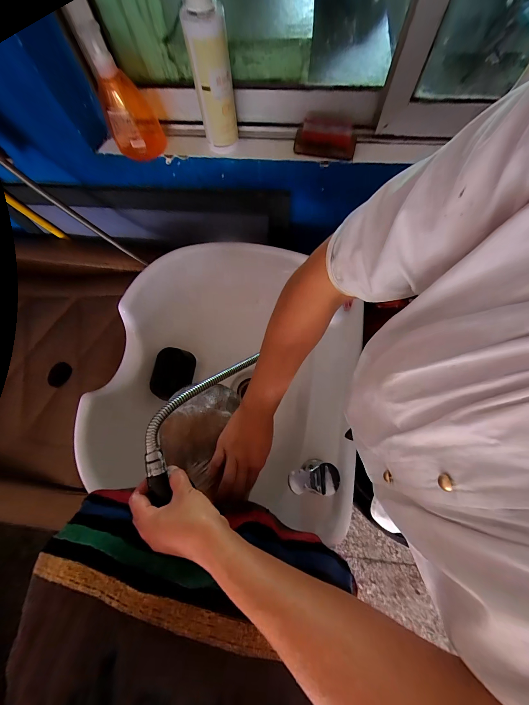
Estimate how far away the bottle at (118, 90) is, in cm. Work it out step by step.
Endpoints: (84, 23), (152, 160)
True span ≈ 27.2 cm
Span in the image = √((152 − 84)² + (160 − 23)²) = 153 px
Focal length ≈ 270 px
Depth = focal length × true span / span in the image = 270 × 27.2 / 153 = 48.0 cm
